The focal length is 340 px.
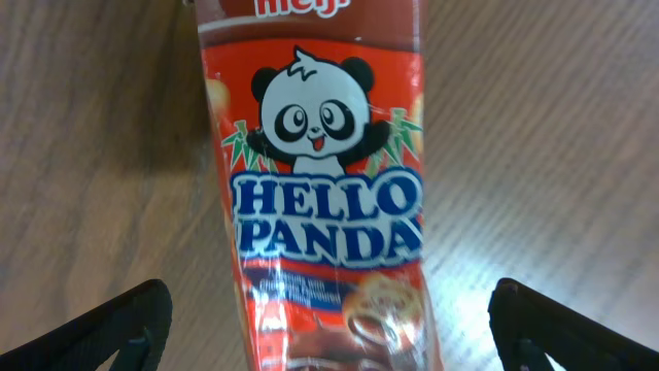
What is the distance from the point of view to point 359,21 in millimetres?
79

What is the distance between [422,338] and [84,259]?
146 millimetres

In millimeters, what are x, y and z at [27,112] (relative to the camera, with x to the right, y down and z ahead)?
(-122, -29, 135)

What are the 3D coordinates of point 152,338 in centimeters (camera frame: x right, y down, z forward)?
(-4.6, 4.1, 8.8)

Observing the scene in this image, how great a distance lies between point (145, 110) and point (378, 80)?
10.0 cm

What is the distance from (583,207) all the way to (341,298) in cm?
11.2

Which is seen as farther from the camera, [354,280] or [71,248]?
[71,248]

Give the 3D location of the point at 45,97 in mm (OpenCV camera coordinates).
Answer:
(-113, -35, 133)

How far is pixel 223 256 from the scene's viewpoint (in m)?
0.146

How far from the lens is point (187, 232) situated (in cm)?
14.4

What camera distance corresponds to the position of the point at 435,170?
0.442 ft

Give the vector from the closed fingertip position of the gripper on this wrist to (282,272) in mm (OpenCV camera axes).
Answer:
(-13, -9, 3)

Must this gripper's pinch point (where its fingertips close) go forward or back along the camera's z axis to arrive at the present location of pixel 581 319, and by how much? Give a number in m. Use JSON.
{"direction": "back", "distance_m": 0.028}

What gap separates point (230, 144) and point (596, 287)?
0.162 meters

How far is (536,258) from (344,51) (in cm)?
12.3

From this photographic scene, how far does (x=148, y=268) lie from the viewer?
0.148 m

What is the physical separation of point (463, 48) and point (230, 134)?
0.092 metres

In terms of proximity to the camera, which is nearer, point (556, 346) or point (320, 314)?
point (556, 346)

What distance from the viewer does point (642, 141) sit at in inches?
5.10

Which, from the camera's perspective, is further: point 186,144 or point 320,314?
point 186,144

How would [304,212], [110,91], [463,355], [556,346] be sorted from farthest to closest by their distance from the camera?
1. [463,355]
2. [110,91]
3. [304,212]
4. [556,346]

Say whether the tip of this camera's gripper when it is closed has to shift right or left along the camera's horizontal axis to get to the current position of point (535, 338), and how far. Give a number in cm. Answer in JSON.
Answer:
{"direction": "right", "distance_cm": 4.7}

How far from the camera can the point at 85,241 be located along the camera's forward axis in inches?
5.77

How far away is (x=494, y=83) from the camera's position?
127mm

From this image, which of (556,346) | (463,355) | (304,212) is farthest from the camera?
(463,355)

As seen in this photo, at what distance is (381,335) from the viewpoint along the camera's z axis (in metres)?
0.098

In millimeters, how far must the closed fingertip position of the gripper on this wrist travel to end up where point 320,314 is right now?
5
